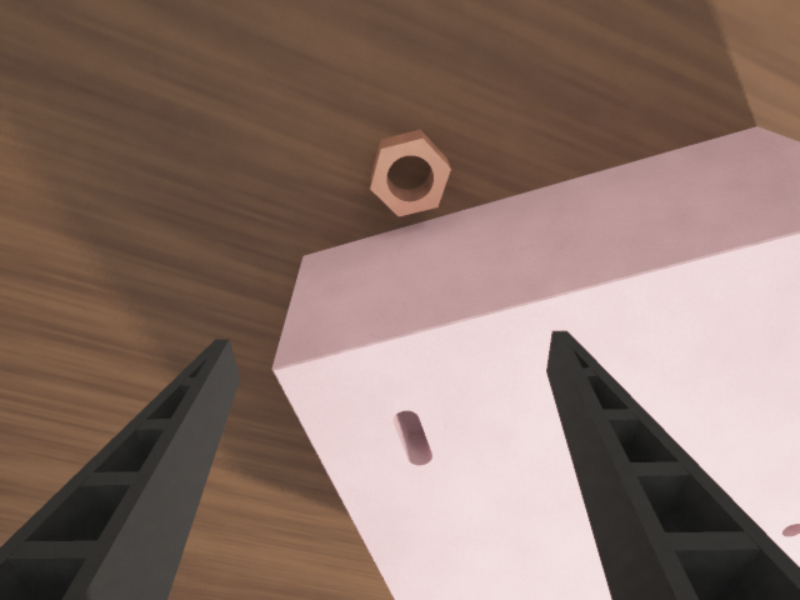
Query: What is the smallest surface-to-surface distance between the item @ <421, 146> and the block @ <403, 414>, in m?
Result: 0.010
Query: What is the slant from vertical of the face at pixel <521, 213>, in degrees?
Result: 0
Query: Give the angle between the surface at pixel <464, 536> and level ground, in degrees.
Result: 0
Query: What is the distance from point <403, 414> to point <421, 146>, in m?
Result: 0.093
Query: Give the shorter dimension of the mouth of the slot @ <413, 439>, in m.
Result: 0.008
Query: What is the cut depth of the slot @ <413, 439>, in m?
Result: 0.015
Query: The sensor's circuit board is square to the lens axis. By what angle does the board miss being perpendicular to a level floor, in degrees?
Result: 59
